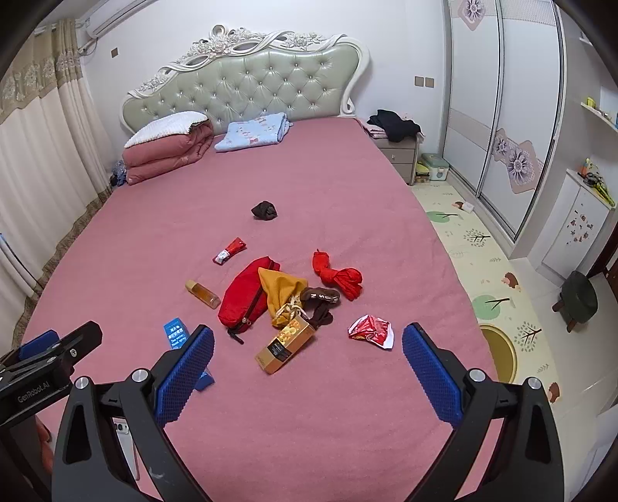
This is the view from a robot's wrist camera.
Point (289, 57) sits 123.8 centimeters from the camera.
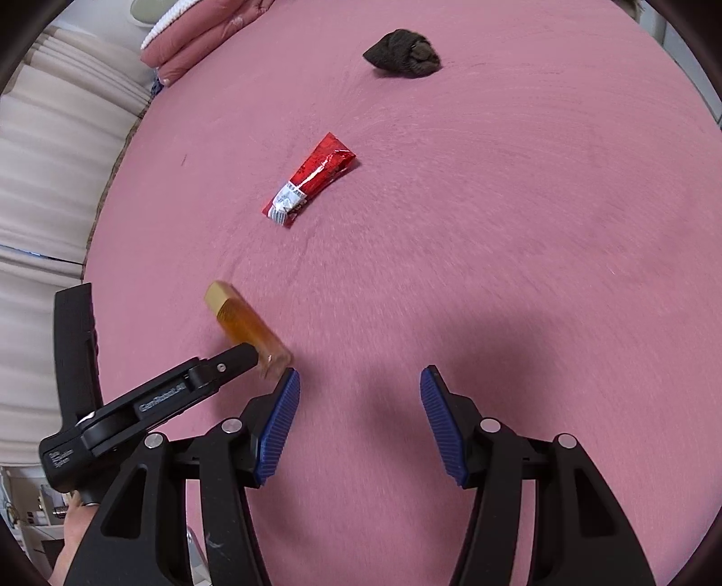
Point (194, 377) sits 13.1 centimeters from the camera.
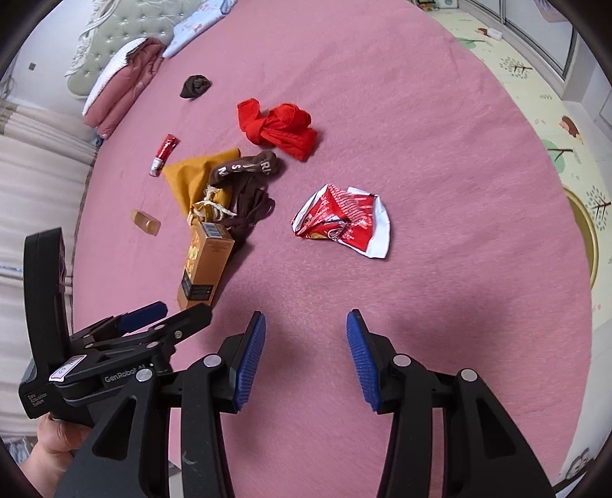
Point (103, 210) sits 65.2 centimeters from the camera.
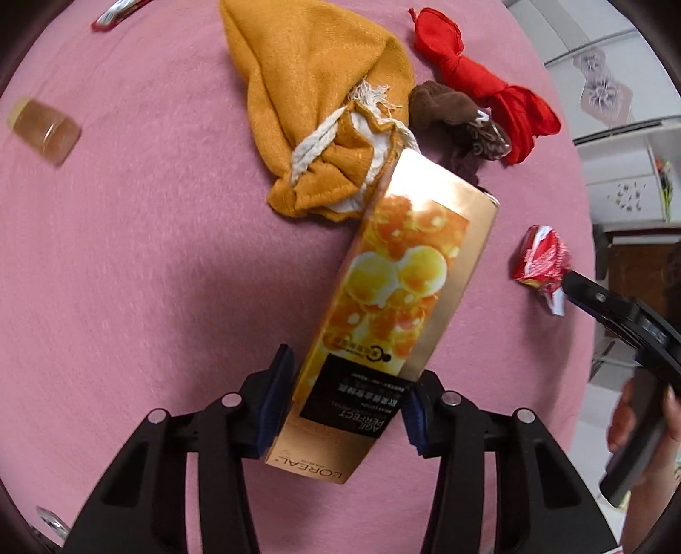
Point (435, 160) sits 14.4 centimeters from the camera.
